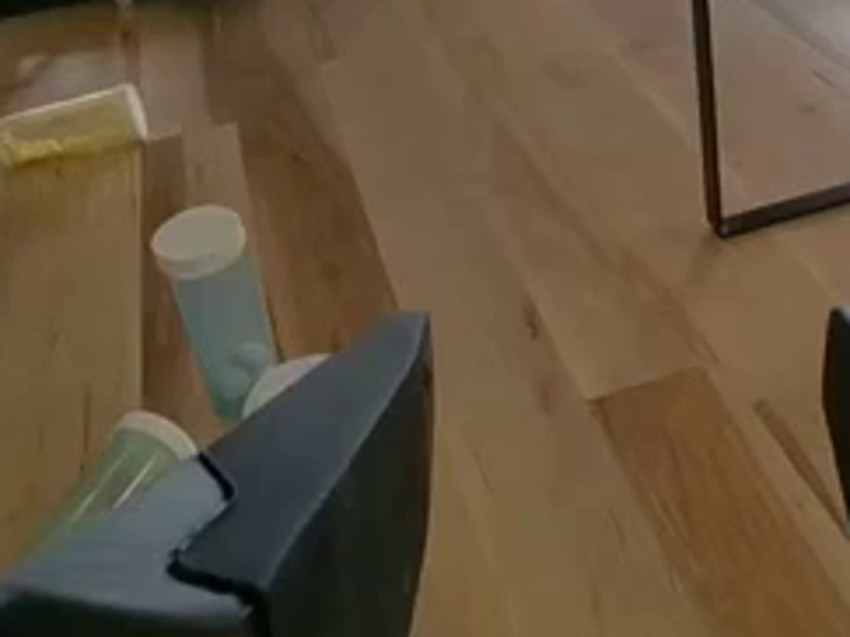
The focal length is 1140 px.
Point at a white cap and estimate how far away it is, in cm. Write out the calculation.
Pixel: (204, 232)
Edges: (155, 256), (241, 227)
Size in pixels = √((241 − 155)² + (256 − 227)²) = 91 px
True size ≈ 2.6 cm
Distance from the camera = focal length × true size ÷ size in pixels = 1140 × 2.6 ÷ 91 = 32.6 cm
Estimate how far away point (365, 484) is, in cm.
7.6
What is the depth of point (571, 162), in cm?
46.6
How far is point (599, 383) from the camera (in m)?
0.350
